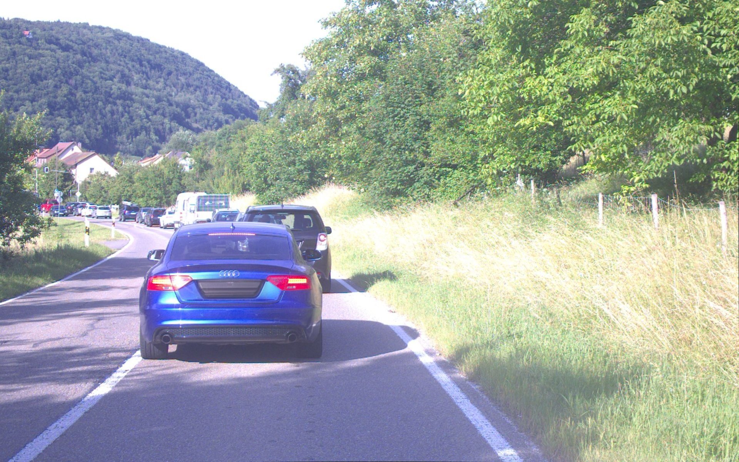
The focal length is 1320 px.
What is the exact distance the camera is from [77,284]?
1039 inches

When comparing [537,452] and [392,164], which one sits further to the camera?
[392,164]

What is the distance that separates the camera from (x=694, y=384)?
32.8ft

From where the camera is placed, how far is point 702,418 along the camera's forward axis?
28.8 ft

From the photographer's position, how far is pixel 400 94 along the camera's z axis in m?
51.3

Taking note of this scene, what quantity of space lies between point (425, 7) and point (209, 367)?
45.9 m

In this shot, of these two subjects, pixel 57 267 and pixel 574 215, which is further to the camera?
pixel 57 267

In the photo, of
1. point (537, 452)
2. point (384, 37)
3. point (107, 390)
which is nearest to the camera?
point (537, 452)

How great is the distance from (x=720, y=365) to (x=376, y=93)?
46.0m

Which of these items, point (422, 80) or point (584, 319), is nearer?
point (584, 319)

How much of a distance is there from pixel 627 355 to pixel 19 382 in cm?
562

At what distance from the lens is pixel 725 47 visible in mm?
23508

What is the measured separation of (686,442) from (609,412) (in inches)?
41.7

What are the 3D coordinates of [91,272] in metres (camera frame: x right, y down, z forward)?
(-6.42, 1.07, 30.65)

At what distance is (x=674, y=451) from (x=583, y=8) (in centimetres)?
1945

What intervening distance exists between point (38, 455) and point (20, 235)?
25421 mm

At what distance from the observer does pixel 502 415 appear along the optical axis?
33.1ft

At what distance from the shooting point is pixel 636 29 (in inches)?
1038

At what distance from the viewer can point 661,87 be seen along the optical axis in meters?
22.8

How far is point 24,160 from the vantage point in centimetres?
3267

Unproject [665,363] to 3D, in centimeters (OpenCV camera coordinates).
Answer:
(236, 108, 1045)

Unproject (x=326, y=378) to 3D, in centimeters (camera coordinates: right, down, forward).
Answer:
(-36, 137, 1189)

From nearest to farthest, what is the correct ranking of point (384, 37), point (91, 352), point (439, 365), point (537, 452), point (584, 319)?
point (537, 452) < point (439, 365) < point (91, 352) < point (584, 319) < point (384, 37)
